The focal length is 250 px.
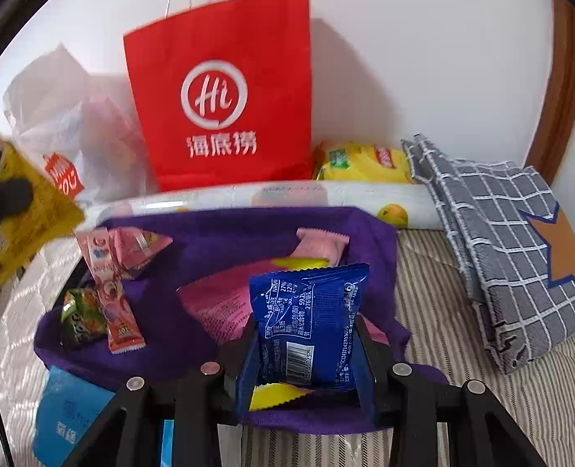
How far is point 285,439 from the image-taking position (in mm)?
130

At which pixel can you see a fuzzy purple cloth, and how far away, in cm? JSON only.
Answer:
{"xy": [227, 239], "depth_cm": 27.7}

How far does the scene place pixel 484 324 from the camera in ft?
0.547

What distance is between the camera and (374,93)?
33.1 cm

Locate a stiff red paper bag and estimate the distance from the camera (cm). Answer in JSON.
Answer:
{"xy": [227, 92], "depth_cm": 25.0}

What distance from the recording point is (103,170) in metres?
0.296

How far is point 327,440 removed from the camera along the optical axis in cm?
12.7

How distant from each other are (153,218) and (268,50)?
0.754ft

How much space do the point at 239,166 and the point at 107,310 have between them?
0.732 feet

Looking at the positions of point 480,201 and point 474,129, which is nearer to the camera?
point 480,201

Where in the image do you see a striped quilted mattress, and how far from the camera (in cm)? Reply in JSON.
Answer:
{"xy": [446, 305], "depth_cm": 20.3}

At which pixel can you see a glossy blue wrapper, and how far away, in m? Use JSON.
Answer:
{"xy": [307, 326], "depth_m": 0.098}

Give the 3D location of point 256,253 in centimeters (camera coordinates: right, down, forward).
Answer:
(-3.2, 2.0, 25.6)

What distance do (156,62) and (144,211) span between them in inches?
7.41

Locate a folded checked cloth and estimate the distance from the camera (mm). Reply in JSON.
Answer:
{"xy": [507, 264], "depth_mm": 190}

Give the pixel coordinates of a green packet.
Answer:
[79,319]

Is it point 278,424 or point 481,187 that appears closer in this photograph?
point 278,424

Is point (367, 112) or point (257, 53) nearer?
point (257, 53)

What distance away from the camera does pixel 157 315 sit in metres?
0.211

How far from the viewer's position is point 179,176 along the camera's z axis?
0.332 meters

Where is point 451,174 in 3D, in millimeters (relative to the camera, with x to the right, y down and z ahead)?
(183, -72, 240)

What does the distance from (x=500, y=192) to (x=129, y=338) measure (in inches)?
18.55

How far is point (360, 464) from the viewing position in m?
0.110
